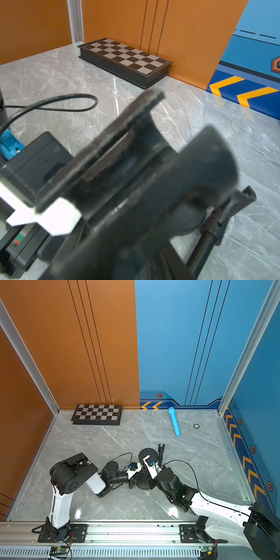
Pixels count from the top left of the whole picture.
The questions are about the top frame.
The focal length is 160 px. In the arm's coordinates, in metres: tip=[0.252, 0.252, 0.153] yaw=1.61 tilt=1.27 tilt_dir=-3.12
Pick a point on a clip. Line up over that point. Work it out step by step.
Clip: at (213, 230)
Spot straight below the gripper: (113, 269)
Error right in the picture ≈ 0.127 m
Error up in the picture ≈ 0.035 m
Picture right, in the arm's axes = (cos(yaw), sin(yaw)) = (cos(1.61), sin(1.61)) = (-0.039, 0.999)
Picture up, in the arm's axes = (-sin(yaw), cos(yaw)) = (-0.999, -0.039)
Move = error right * picture right + error up * picture up = 0.127 * (-0.039, 0.999) + 0.035 * (-0.999, -0.039) = (-0.040, 0.126) m
Target = tip + move = (0.252, 0.252) + (-0.040, 0.126) = (0.212, 0.378) m
Length of the move = sqrt((-0.040)^2 + 0.126^2) = 0.132 m
Lined up before the move (within 0.02 m)? 0.132 >= 0.02, so no
